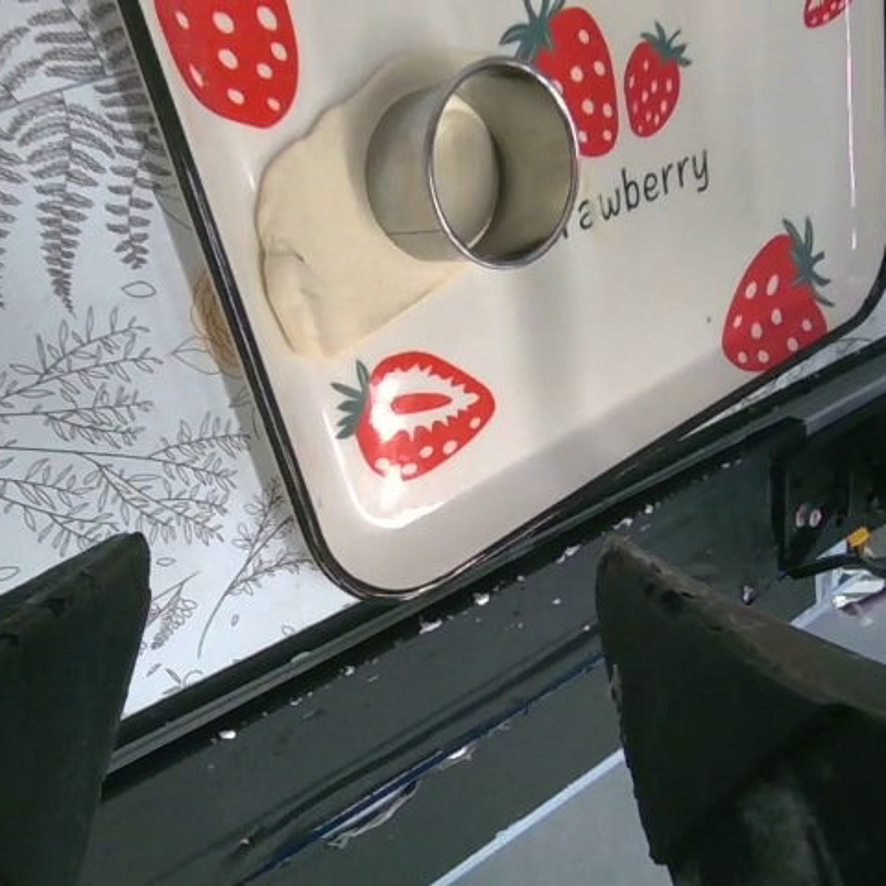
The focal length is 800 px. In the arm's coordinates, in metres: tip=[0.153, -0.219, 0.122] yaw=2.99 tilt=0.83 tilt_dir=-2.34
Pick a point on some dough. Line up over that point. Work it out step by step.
Dough: pixel (342, 277)
Where the gripper would land: (169, 441)
Offset right in the picture ≈ 0.056 m
Offset up in the picture ≈ 0.049 m
Picture right, in the arm's axes = (cos(yaw), sin(yaw)) = (cos(2.99), sin(2.99)) = (-0.989, 0.151)
Picture up, in the arm's axes = (-sin(yaw), cos(yaw)) = (-0.151, -0.989)
Move = offset right * picture right + offset up * picture up = 0.056 * (-0.989, 0.151) + 0.049 * (-0.151, -0.989) = (-0.063, -0.040) m
New position = tip + move = (0.153, -0.219) + (-0.063, -0.040) = (0.090, -0.259) m
Length of the move = sqrt((-0.063)^2 + (-0.040)^2) = 0.075 m
Lined up already (within 0.02 m)? 0.075 >= 0.02, so no
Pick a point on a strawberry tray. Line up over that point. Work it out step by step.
Strawberry tray: pixel (549, 373)
Where the gripper would land: (169, 441)
Offset right in the picture ≈ 0.153 m
Offset up in the picture ≈ 0.012 m
Picture right, in the arm's axes = (cos(yaw), sin(yaw)) = (cos(2.99), sin(2.99)) = (-0.989, 0.151)
Picture up, in the arm's axes = (-sin(yaw), cos(yaw)) = (-0.151, -0.989)
Move = offset right * picture right + offset up * picture up = 0.153 * (-0.989, 0.151) + 0.012 * (-0.151, -0.989) = (-0.153, 0.011) m
New position = tip + move = (0.153, -0.219) + (-0.153, 0.011) = (0.000, -0.208) m
Length of the move = sqrt((-0.153)^2 + 0.011^2) = 0.153 m
Lined up already (within 0.02 m)? 0.153 >= 0.02, so no
